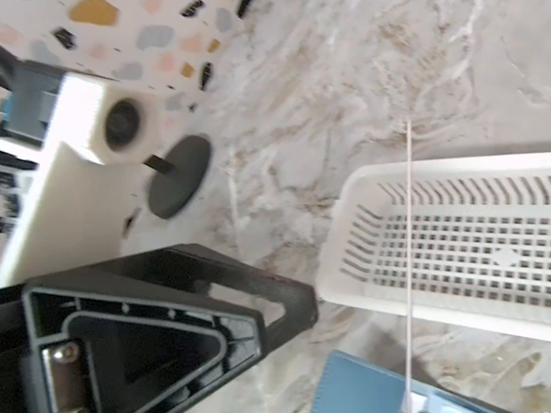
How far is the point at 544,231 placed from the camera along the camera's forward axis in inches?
10.96

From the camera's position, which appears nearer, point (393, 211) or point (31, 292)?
point (31, 292)

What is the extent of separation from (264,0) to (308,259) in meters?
0.49

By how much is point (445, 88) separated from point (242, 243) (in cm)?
26.6

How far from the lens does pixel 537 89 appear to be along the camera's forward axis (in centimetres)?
32.2

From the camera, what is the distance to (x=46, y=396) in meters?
0.18

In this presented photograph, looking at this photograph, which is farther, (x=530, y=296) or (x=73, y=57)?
(x=73, y=57)

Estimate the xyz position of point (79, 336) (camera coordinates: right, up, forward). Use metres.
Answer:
(-0.062, -0.041, 0.185)

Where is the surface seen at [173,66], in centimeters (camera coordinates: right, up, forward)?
(-15.2, 21.5, 81.9)

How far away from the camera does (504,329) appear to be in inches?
9.31

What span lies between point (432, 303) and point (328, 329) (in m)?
0.10

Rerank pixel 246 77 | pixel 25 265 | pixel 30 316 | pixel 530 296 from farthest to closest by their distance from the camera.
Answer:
pixel 246 77
pixel 530 296
pixel 25 265
pixel 30 316

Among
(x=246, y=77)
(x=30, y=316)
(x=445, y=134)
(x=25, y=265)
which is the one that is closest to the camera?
(x=30, y=316)

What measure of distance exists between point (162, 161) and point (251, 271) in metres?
0.49

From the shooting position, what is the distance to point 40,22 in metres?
0.72

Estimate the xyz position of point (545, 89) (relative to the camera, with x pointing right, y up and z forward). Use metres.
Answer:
(0.209, 0.086, 0.316)

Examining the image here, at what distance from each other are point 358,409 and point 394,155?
0.677 ft

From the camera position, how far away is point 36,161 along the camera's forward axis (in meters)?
0.21

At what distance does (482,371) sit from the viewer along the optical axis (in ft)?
0.92

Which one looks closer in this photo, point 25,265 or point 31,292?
point 31,292

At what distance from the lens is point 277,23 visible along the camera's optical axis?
2.293ft

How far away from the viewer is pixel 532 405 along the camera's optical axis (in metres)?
0.25

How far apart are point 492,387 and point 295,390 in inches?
6.77
